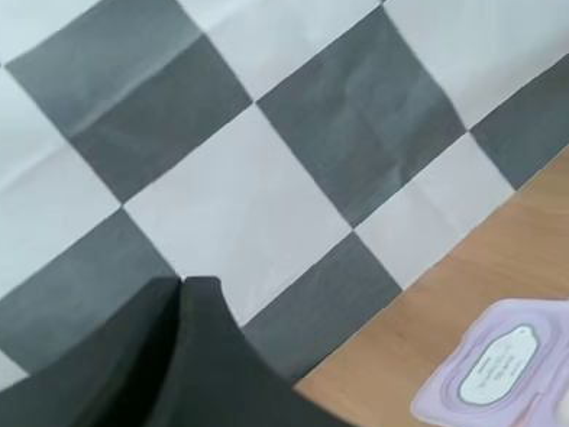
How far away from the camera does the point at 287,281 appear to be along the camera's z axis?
54.2 centimetres

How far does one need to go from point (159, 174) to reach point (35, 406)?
1.474 feet

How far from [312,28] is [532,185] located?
27.3 centimetres

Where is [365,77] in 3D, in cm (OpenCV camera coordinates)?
(7.8, -13.3, 54.8)

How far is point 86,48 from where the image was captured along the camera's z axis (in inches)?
18.48

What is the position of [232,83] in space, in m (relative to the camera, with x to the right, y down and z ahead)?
(-0.049, -0.121, 0.515)

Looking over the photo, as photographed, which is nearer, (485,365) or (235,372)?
(235,372)

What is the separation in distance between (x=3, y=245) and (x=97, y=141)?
0.392ft

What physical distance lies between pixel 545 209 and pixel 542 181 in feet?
0.164

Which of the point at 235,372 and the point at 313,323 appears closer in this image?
the point at 235,372

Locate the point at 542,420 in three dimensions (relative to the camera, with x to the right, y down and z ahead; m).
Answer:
(0.125, 0.101, 0.283)

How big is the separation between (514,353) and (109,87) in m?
0.373

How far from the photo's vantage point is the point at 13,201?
0.467m

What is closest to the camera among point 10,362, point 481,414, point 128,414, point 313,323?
point 128,414

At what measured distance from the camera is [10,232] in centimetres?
46.9

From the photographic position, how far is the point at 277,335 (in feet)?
1.772

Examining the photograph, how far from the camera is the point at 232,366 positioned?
0.083m

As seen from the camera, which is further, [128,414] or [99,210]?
[99,210]

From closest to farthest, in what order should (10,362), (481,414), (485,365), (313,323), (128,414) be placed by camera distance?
(128,414) < (481,414) < (485,365) < (10,362) < (313,323)

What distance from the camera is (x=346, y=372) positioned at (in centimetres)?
51.7

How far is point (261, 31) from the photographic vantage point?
51.6 cm

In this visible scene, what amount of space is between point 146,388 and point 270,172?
45.4 centimetres

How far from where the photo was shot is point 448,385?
0.348 meters
